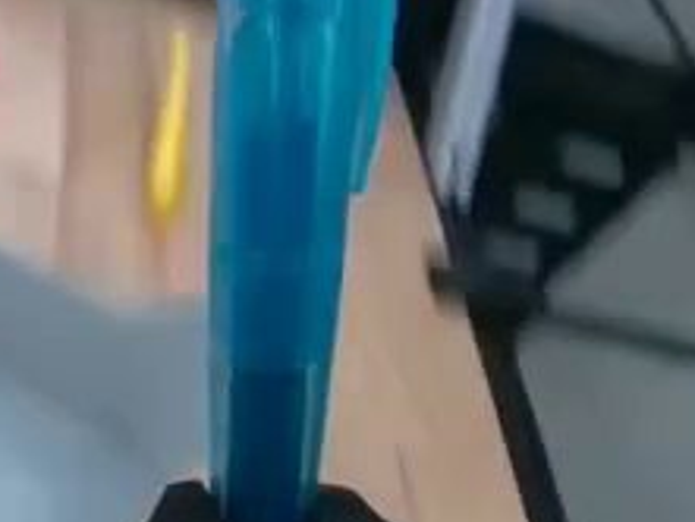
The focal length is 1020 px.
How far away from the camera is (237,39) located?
0.083 metres

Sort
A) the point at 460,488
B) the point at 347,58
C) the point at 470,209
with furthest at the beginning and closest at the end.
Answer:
the point at 470,209
the point at 460,488
the point at 347,58

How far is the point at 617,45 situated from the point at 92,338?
1.688 ft

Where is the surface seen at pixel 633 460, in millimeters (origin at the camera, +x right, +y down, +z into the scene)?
(493, 355, 1866)

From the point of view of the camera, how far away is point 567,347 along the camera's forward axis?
1.994m

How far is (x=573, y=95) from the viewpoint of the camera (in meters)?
0.662

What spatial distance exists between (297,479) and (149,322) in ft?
0.712

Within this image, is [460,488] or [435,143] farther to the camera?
[435,143]

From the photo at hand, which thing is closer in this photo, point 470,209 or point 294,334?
point 294,334

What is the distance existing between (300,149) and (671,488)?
191.3 centimetres

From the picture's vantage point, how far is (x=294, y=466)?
0.095 metres

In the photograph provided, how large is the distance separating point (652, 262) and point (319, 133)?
237.7cm

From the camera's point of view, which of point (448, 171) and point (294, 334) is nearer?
point (294, 334)

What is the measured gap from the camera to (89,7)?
51.4 cm

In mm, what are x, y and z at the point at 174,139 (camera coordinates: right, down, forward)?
(-80, -55, 465)

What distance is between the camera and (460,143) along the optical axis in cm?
56.1

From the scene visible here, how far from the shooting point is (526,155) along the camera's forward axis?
0.685 metres

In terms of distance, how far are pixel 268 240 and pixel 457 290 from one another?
409 mm

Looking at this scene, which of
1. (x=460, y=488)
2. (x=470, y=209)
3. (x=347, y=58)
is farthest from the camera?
(x=470, y=209)

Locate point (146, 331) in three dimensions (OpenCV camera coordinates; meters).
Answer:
(-0.062, 0.022, 0.307)

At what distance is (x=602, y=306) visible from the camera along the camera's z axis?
2153mm

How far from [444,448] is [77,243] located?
0.172 metres

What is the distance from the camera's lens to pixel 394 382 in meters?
0.438
